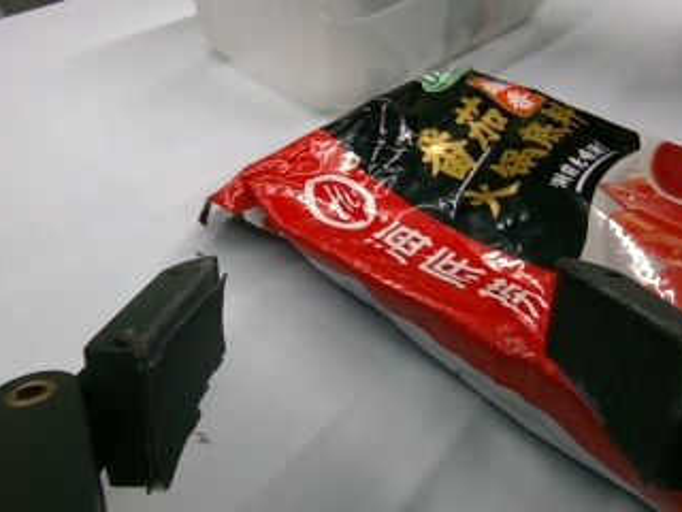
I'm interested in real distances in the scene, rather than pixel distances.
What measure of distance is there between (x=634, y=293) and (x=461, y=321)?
0.048 m

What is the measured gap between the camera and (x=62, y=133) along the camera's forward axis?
23.8 cm

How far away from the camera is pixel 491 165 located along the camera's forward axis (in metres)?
0.178

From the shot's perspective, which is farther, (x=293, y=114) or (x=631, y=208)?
(x=293, y=114)

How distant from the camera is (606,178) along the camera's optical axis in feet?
0.522

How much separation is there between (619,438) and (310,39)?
0.196 m

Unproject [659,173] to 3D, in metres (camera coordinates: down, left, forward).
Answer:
(-0.029, -0.114, 0.164)

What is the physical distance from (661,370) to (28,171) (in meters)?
0.251

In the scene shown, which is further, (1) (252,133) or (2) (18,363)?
(1) (252,133)

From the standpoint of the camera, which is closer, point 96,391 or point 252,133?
point 96,391

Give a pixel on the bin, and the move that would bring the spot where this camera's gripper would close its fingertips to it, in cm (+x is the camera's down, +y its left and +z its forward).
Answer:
[352, 43], offset (-10.5, 0.5, 9.8)

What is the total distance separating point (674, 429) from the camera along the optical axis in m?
0.067

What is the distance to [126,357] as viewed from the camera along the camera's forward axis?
0.062 metres

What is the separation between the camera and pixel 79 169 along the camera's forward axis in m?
0.218

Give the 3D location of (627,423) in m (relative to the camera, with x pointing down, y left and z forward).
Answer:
(0.027, -0.047, 0.074)

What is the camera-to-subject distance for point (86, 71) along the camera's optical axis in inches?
11.14

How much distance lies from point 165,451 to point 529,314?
0.098 metres

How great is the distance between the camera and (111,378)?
0.063 meters
